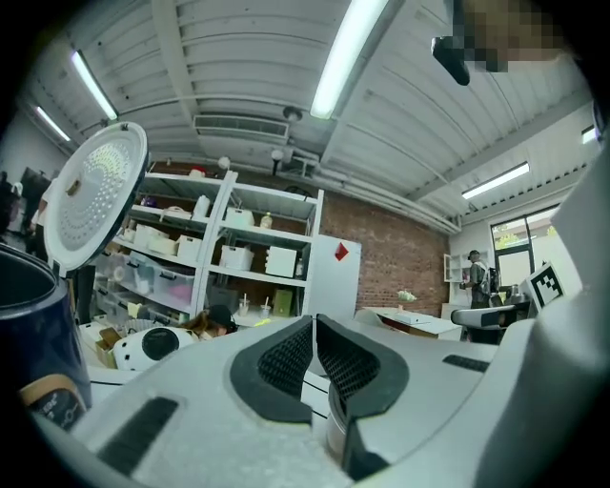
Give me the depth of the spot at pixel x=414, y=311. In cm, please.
It's about 234.9 cm away.

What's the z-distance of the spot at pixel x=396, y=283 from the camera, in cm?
I'd say 233.4 cm.

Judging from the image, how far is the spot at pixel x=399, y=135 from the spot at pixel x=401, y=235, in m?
Roughly 1.827 m.

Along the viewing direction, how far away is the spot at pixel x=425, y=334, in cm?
That's 87.5 cm.

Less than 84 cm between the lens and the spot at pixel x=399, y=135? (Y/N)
N

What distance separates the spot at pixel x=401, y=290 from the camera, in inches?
I'd say 92.4 in.

